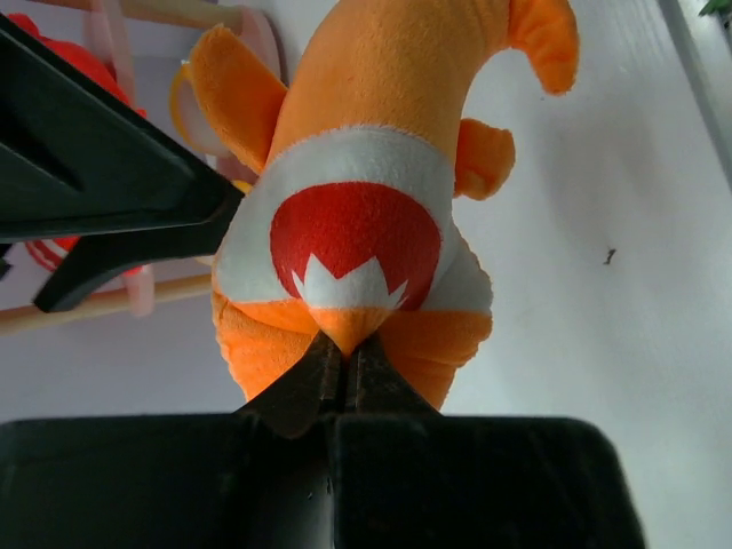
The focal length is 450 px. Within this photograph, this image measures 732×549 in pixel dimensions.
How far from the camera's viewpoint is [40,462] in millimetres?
32

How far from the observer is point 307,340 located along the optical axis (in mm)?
137

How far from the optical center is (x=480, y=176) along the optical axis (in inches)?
6.86

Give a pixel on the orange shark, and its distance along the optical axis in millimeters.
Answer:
(364, 219), 120 millimeters

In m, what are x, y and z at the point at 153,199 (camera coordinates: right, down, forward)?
(-0.054, -0.021, 0.112)

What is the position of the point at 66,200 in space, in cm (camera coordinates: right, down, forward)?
(-7.5, -2.0, 11.0)

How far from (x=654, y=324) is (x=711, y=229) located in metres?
0.06

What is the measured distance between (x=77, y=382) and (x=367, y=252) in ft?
2.23

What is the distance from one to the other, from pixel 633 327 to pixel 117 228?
0.29 m

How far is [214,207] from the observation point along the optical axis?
0.12m

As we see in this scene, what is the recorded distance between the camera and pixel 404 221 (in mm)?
126

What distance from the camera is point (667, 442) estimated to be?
278 millimetres

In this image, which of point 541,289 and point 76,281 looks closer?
point 76,281

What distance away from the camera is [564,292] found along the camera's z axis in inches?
12.39

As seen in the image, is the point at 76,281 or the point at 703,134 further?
the point at 703,134

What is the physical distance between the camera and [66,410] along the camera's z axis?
62.1cm

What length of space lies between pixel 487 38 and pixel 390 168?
0.08 m

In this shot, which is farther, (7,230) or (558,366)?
(558,366)
